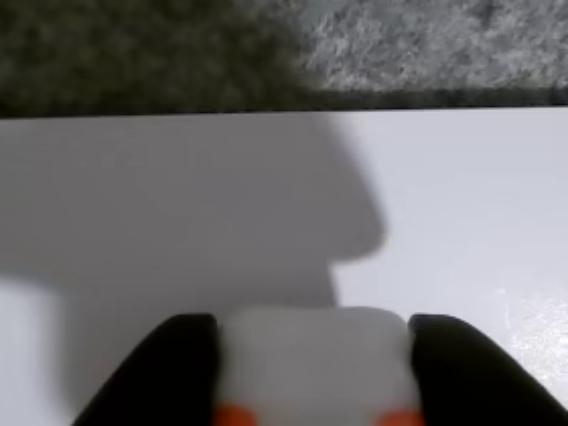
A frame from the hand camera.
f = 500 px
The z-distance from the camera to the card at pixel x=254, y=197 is 0.11 meters.
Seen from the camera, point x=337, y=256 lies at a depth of 0.12 meters.
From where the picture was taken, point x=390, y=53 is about 0.10 meters away.
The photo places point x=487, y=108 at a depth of 0.11 meters.
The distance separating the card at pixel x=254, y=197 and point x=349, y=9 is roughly 0.04 meters.
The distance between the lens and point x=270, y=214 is 0.11 meters.
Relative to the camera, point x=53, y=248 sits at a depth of 0.11 meters.
